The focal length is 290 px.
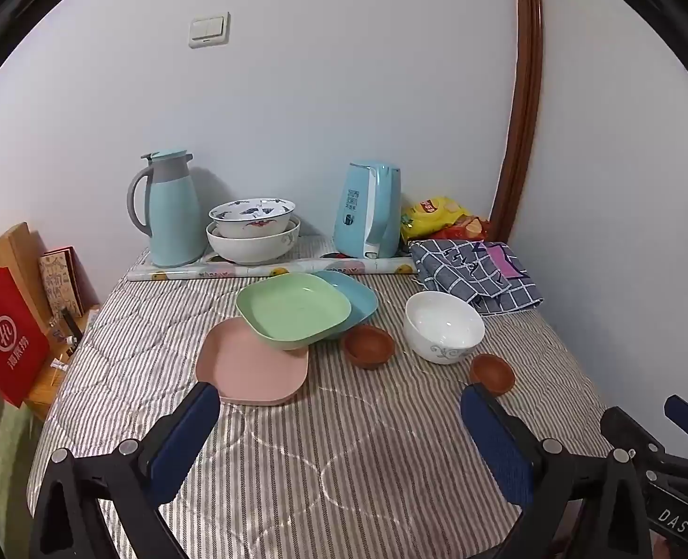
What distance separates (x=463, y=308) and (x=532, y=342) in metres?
0.18

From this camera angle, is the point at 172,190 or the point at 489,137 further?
the point at 489,137

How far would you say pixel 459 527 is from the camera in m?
0.19

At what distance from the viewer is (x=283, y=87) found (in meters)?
0.52

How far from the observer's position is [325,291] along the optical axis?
42.6cm

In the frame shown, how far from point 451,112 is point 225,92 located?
537mm

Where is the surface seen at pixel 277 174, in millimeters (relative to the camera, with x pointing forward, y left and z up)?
(625, 151, 243)

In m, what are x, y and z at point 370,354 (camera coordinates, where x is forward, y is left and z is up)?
(0.384, -0.037, -0.102)

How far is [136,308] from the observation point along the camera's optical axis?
0.42 m

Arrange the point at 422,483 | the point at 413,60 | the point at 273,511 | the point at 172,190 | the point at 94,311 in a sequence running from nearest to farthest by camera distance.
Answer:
the point at 273,511 < the point at 422,483 < the point at 172,190 < the point at 413,60 < the point at 94,311

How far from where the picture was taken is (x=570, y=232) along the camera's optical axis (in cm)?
53.0

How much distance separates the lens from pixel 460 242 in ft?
1.88

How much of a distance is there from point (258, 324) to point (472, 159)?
2.239 ft

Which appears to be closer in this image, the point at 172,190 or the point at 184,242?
the point at 172,190

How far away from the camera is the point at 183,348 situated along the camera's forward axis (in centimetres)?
36.4

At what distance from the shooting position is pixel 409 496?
0.23 meters

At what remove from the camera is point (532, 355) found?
1.347 ft

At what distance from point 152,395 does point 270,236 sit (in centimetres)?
34.7

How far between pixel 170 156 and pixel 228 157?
15.8 cm

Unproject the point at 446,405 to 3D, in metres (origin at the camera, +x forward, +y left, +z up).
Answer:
(0.325, -0.131, -0.157)

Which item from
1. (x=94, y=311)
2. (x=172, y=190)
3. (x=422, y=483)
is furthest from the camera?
(x=94, y=311)

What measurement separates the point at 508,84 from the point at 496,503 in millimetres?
917

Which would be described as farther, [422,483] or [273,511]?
[422,483]
